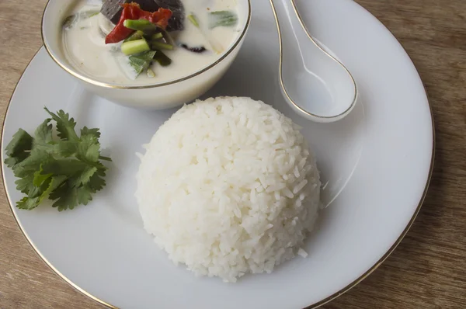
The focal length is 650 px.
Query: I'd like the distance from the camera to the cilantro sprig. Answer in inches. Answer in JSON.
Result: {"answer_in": 15.1}
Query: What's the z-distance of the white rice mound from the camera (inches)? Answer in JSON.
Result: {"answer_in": 14.1}
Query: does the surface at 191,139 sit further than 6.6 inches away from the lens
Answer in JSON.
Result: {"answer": true}
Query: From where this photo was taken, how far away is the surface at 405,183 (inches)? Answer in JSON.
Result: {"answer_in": 14.8}
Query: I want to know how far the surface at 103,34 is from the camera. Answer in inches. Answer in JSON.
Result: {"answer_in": 16.6}
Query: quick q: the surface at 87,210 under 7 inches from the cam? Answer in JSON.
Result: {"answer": false}
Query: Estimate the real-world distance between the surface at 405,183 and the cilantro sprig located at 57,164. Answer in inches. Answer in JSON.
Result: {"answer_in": 8.0}
